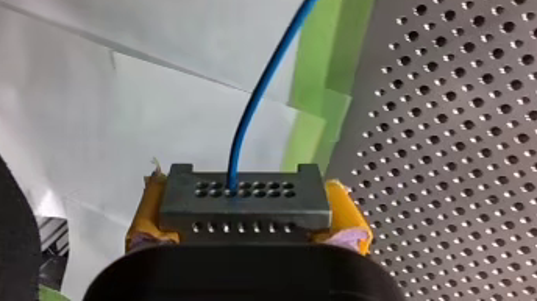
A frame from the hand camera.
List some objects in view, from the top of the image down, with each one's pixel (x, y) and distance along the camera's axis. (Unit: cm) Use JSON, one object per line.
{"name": "green tape strip", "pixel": [308, 130], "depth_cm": 42.2}
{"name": "white paper sheet", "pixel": [97, 240], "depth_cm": 64.2}

